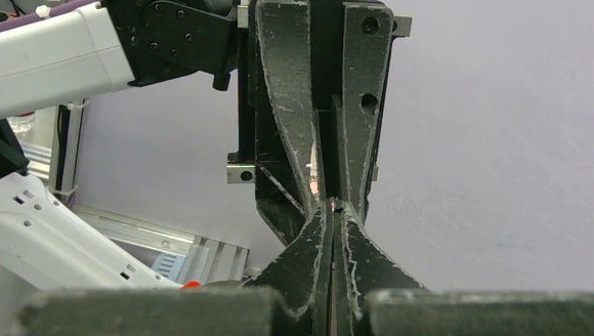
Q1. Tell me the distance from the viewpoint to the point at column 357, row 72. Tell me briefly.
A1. 0.181 m, roughly.

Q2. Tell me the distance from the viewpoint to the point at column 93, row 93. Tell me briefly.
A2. That's 0.311 m.

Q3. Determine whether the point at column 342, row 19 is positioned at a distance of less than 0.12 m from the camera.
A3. no

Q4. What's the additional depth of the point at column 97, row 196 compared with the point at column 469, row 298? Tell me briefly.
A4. Approximately 0.689 m.

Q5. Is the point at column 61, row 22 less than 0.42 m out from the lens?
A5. yes

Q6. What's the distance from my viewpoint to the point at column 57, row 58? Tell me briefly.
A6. Approximately 0.300 m.

